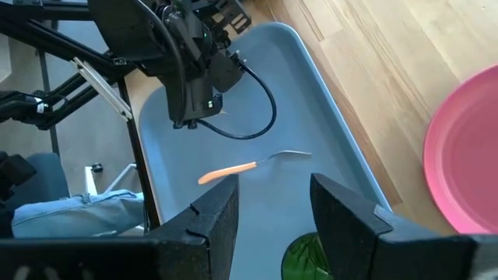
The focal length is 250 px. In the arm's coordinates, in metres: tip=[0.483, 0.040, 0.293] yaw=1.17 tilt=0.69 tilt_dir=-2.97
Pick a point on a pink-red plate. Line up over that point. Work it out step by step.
Pink-red plate: pixel (461, 145)
Spot straight below the gripper: (341, 190)
Offset right in the picture: about 0.152 m
Offset up in the picture: about 0.057 m
Picture right, in the arm's axes = (cos(yaw), sin(yaw)) = (cos(1.17), sin(1.17)) = (0.390, 0.921)
Picture up, in the arm's axes = (-sin(yaw), cos(yaw)) = (-0.921, 0.390)
Move = offset right * picture right + offset up * picture up = 0.152 * (0.390, 0.921) + 0.057 * (-0.921, 0.390) = (0.007, 0.162) m
Goal = tip + move = (0.483, 0.040) + (0.007, 0.162) = (0.490, 0.202) m
Distance to move = sqrt(0.007^2 + 0.162^2) = 0.162 m
Lined up before moving (within 0.02 m)? 0.162 >= 0.02, so no
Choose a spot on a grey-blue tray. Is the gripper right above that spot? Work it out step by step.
Grey-blue tray: pixel (185, 152)
Spot straight below the gripper: (341, 190)
Offset right in the picture: about -0.279 m
Offset up in the picture: about 0.071 m
Picture right, in the arm's axes = (cos(yaw), sin(yaw)) = (cos(1.17), sin(1.17)) = (0.390, 0.921)
Picture up, in the arm's axes = (-sin(yaw), cos(yaw)) = (-0.921, 0.390)
Move = offset right * picture right + offset up * picture up = -0.279 * (0.390, 0.921) + 0.071 * (-0.921, 0.390) = (-0.174, -0.229) m
Goal = tip + move = (0.483, 0.040) + (-0.174, -0.229) = (0.309, -0.189) m
Distance to move = sqrt((-0.174)^2 + (-0.229)^2) = 0.288 m
Lined up (within 0.02 m)? 0.288 >= 0.02, so no
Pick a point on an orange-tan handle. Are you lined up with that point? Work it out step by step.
Orange-tan handle: pixel (213, 175)
Spot straight below the gripper: (341, 190)
Offset right in the picture: about -0.215 m
Offset up in the picture: about 0.026 m
Picture right, in the arm's axes = (cos(yaw), sin(yaw)) = (cos(1.17), sin(1.17)) = (0.390, 0.921)
Picture up, in the arm's axes = (-sin(yaw), cos(yaw)) = (-0.921, 0.390)
Move = offset right * picture right + offset up * picture up = -0.215 * (0.390, 0.921) + 0.026 * (-0.921, 0.390) = (-0.108, -0.188) m
Goal = tip + move = (0.483, 0.040) + (-0.108, -0.188) = (0.375, -0.148) m
Distance to move = sqrt((-0.108)^2 + (-0.188)^2) = 0.217 m
Lined up (within 0.02 m)? 0.217 >= 0.02, so no
